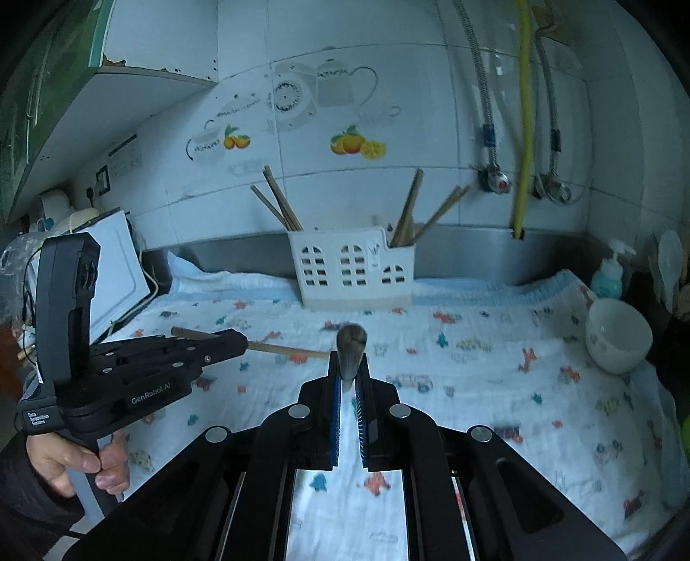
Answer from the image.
Looking at this photo, what's the depth of the spot at pixel (239, 338)? Round it.
Answer:
0.19 m.
Can you tell me whether the spot at pixel (311, 293) or the spot at pixel (342, 431) is closer to the camera?
Answer:
The spot at pixel (342, 431).
between the spot at pixel (341, 102) and the spot at pixel (496, 339) which is further from camera
Answer:
The spot at pixel (341, 102).
Which would the camera see as farther away: the spot at pixel (524, 395) or the spot at pixel (162, 163)?
Answer:
The spot at pixel (162, 163).
What's the straight distance from the spot at pixel (341, 102) over to the spot at pixel (162, 163)? Round it.
Answer:
0.45 m.
